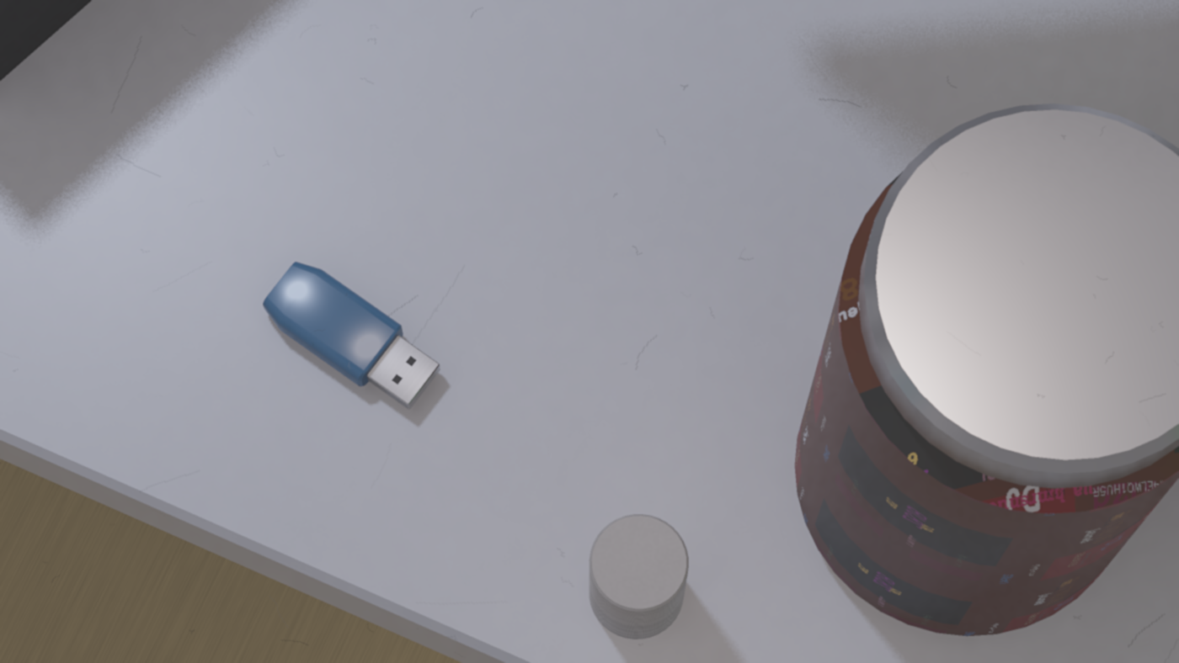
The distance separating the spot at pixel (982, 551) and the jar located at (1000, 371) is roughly 59 mm.
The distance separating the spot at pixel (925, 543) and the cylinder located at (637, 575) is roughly 73 mm.
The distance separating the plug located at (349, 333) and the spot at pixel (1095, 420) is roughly 204 mm.
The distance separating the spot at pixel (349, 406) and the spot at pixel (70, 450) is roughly 64 mm.
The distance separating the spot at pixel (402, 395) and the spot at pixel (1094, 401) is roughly 193 mm.
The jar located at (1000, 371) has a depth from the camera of 518 mm.
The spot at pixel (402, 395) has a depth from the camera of 658 mm.
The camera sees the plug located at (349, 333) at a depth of 660 mm.
